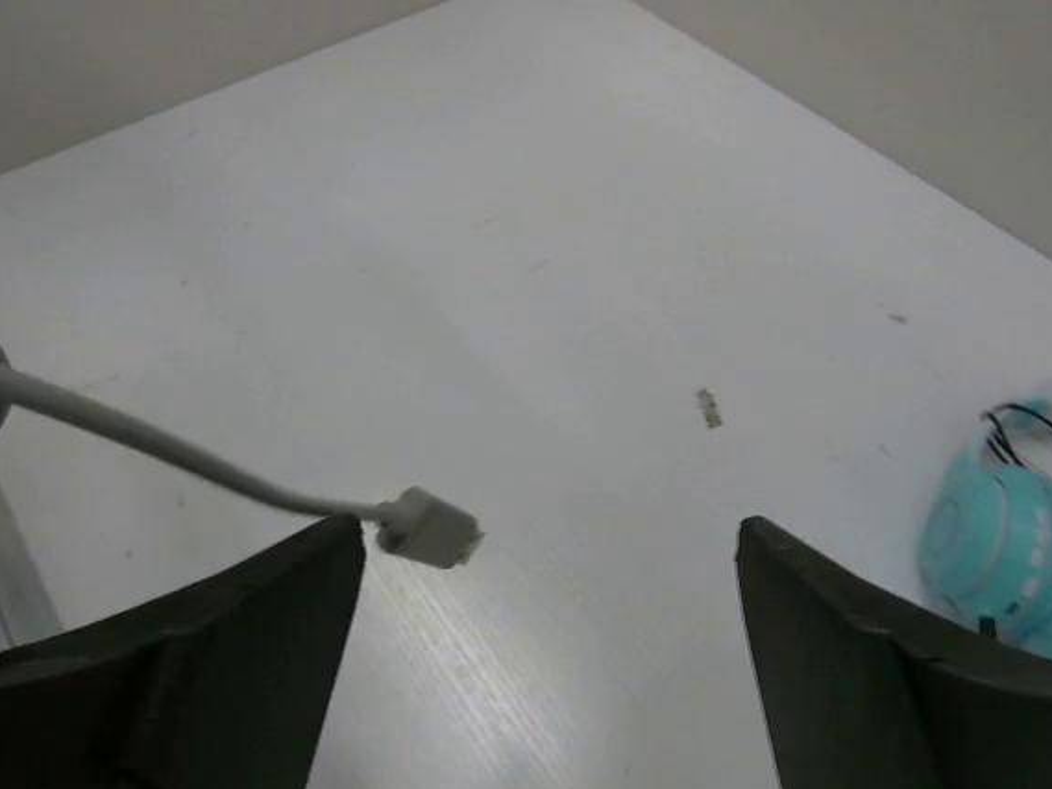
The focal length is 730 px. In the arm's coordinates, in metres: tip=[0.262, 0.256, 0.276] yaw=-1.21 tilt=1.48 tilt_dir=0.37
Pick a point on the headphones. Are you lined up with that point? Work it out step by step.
Headphones: at (1004, 536)
Going straight down, the gripper lands at: (564, 769)
Gap right in the image ≈ 0.218 m
Gap up in the image ≈ 0.096 m
Image right, in the arm's axes = (cos(yaw), sin(yaw)) = (cos(-1.21), sin(-1.21)) = (0.353, -0.936)
Image up, in the arm's axes = (-sin(yaw), cos(yaw)) = (0.936, 0.353)
Move = gap right · image right + gap up · image up = 0.218 · (0.353, -0.936) + 0.096 · (0.936, 0.353) = (0.167, -0.170) m
New position = tip + move = (0.262, 0.256) + (0.167, -0.170) = (0.429, 0.086) m
Length of the move = √(0.167² + (-0.170)²) = 0.238 m
Lined up (within 0.02 m)? 0.238 ≥ 0.02, so no
